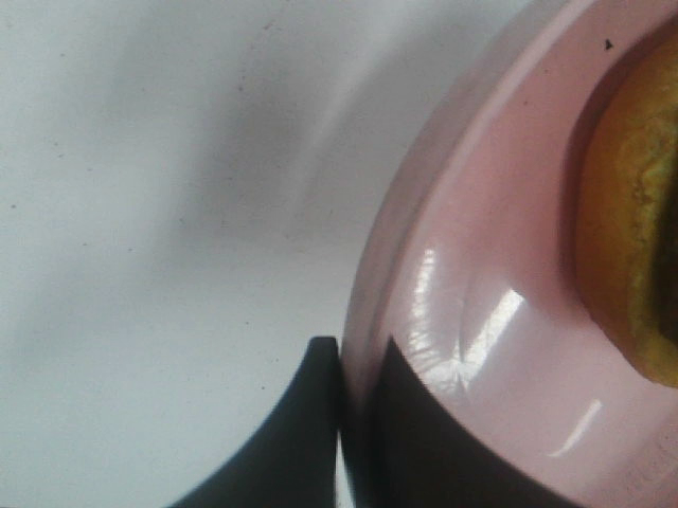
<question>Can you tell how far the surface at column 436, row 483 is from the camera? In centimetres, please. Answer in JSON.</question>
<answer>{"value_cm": 6.5}</answer>
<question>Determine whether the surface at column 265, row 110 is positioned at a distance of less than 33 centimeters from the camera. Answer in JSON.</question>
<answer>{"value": true}</answer>
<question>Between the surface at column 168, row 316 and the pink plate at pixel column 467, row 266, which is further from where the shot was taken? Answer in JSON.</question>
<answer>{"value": "surface at column 168, row 316"}</answer>
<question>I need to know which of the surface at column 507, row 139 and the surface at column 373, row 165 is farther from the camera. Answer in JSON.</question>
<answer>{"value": "surface at column 373, row 165"}</answer>
